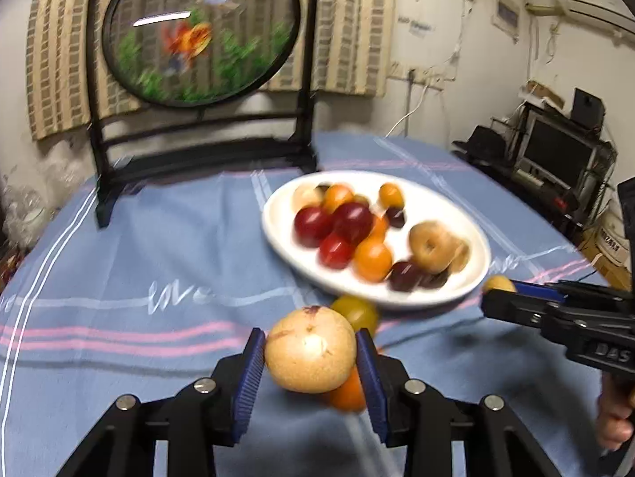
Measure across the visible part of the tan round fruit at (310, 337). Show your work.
Physical size ≈ 3.7 cm
Endpoints: (310, 306), (310, 394)
Size in pixels = 394 − 306 = 88 px
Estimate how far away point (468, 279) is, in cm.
23.3
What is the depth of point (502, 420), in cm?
5.3
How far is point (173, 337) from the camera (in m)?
0.188
